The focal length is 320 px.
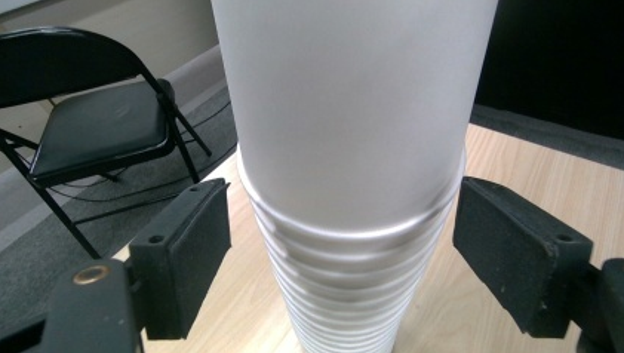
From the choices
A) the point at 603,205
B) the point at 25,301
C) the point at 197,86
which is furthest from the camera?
the point at 197,86

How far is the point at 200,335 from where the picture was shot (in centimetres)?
31.6

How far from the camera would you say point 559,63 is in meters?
1.163

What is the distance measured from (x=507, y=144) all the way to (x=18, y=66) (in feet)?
3.033

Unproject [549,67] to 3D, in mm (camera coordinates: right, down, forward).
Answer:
(884, -406, 1190)

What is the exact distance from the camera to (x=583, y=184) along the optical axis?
0.393 metres

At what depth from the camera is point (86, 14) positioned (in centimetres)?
120.1

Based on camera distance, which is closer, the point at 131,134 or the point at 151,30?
the point at 131,134

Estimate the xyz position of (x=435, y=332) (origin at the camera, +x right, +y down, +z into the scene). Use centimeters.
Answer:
(11.4, 14.5, 29.7)

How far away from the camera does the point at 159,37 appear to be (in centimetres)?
149.4

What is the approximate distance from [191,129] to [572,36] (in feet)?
4.467

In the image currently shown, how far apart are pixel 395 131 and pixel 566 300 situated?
0.163ft

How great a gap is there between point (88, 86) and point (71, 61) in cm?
8.5

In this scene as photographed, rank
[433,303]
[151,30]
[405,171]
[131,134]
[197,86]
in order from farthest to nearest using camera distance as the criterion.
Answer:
[197,86], [151,30], [131,134], [433,303], [405,171]

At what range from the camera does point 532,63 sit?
121.2 centimetres

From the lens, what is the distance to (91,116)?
100.7cm

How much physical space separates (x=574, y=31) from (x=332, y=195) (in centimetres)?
142.7

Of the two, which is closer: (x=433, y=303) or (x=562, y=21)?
(x=433, y=303)

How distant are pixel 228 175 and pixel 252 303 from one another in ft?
0.629

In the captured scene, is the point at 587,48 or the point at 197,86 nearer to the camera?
the point at 587,48

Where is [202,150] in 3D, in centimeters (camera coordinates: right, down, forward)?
(-51.0, -12.1, 149.4)

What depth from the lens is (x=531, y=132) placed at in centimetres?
133.0

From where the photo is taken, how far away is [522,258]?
2.73 inches
